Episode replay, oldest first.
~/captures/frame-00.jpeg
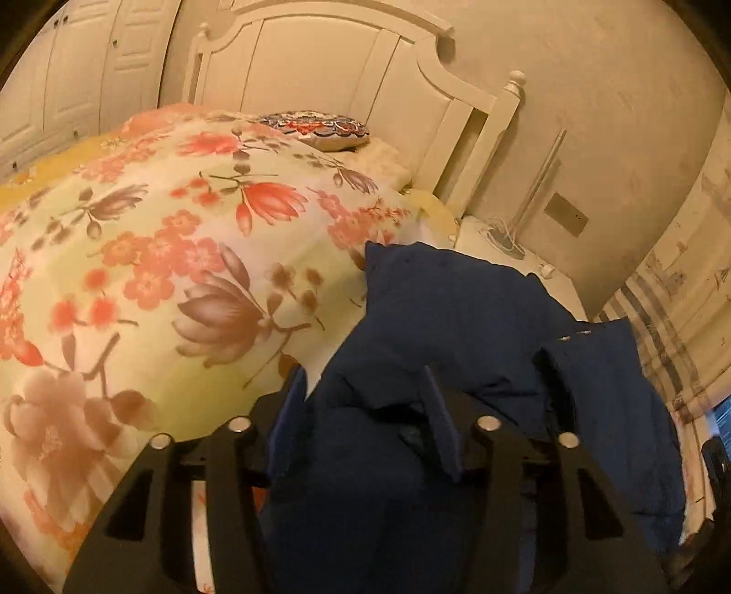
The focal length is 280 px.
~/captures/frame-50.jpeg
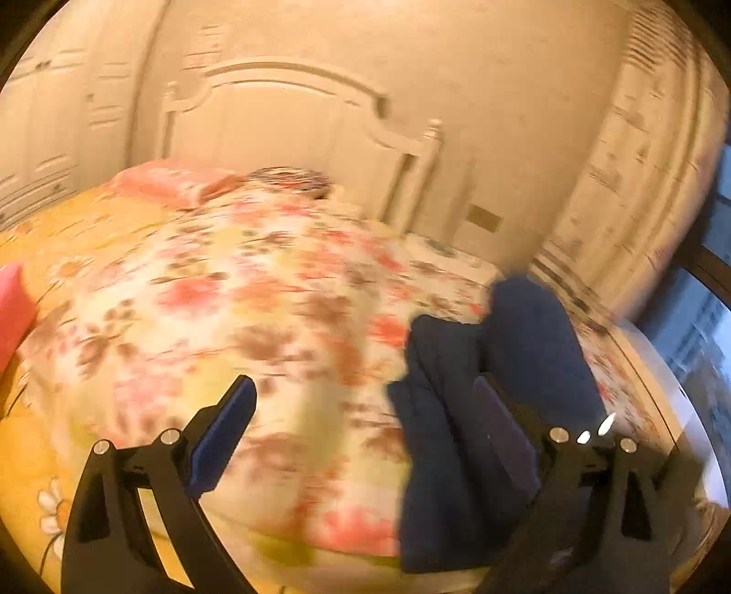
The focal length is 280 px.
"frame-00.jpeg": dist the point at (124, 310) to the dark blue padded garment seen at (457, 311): 18 cm.
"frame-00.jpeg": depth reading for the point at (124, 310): 10 cm.
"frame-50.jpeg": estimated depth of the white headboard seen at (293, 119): 108 cm.
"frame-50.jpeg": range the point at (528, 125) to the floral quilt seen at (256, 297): 138 cm.
